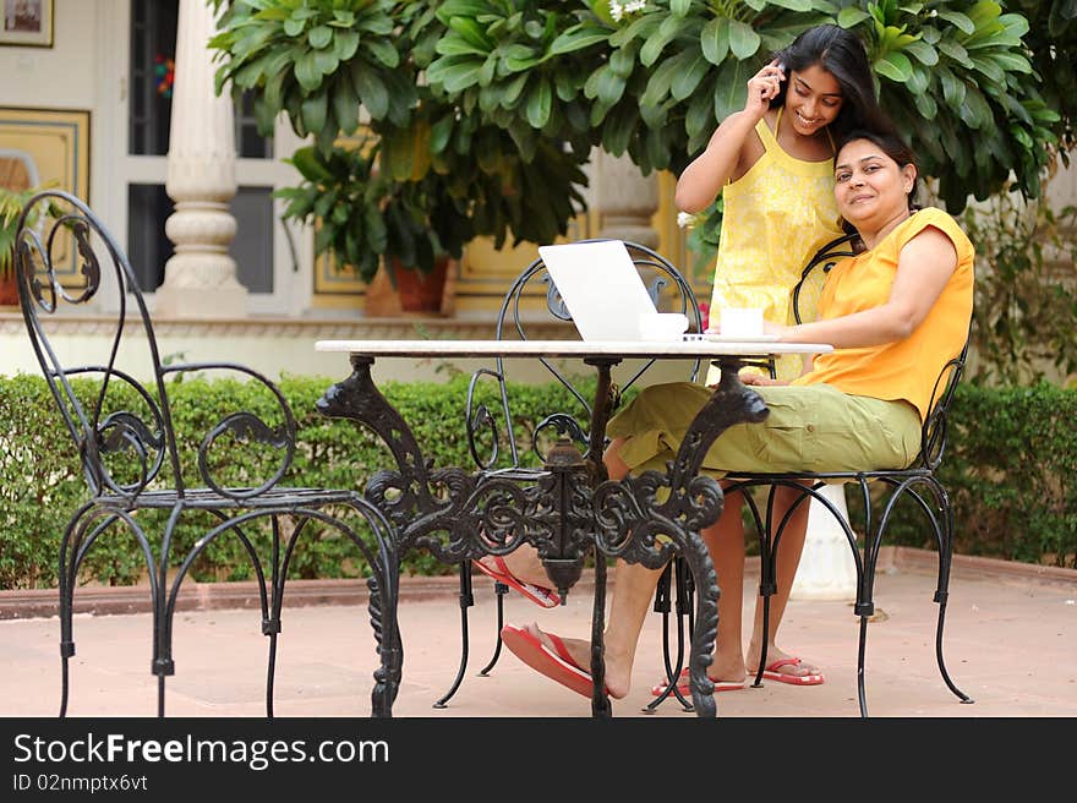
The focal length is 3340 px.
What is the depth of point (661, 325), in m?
6.605
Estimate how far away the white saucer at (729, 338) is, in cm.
660.5
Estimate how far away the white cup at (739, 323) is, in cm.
680.9
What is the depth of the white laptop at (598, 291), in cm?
673.8
